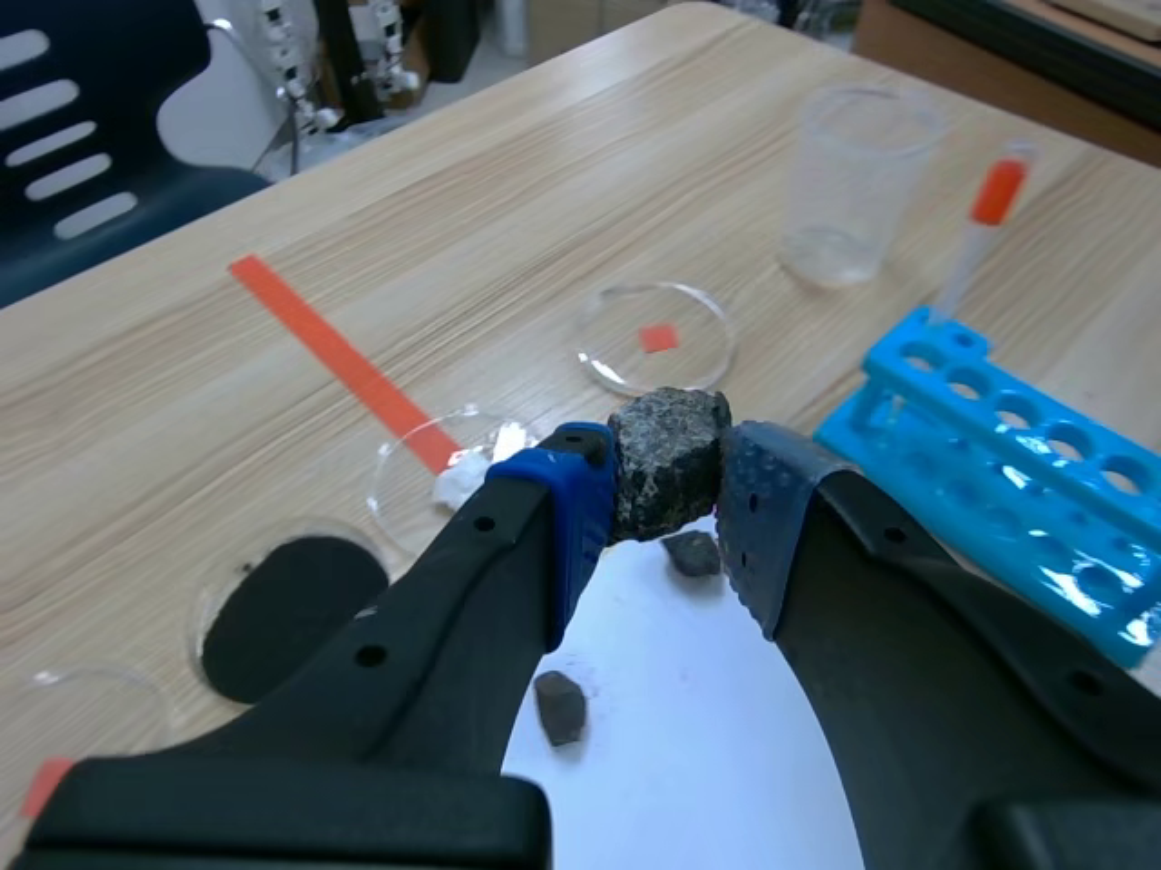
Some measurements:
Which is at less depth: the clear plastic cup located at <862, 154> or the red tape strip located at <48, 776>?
the red tape strip
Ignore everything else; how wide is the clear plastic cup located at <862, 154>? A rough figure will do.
around 0.07 m
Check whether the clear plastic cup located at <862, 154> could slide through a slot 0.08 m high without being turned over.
nope
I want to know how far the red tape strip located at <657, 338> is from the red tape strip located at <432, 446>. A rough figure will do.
around 0.15 m
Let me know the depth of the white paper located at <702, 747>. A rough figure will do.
around 0.28 m
